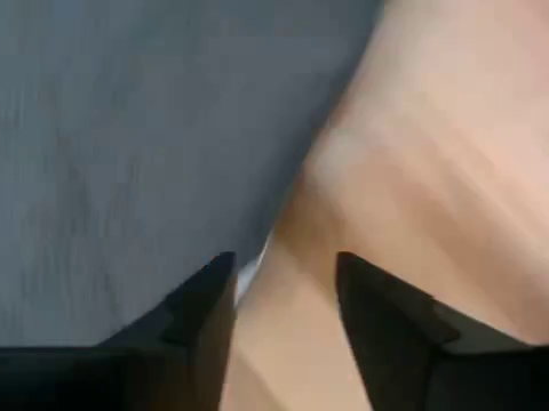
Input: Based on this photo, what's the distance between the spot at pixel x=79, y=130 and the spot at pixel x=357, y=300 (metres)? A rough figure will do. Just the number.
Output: 0.15
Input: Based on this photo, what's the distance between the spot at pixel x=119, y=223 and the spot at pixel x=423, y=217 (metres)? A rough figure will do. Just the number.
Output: 0.13
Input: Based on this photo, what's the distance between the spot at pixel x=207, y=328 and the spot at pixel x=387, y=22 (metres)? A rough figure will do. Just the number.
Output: 0.14
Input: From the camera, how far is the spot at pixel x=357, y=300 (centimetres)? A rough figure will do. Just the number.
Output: 9
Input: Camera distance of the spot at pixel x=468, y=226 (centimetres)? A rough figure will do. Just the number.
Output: 15
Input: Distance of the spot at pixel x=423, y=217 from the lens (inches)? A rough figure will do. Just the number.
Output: 6
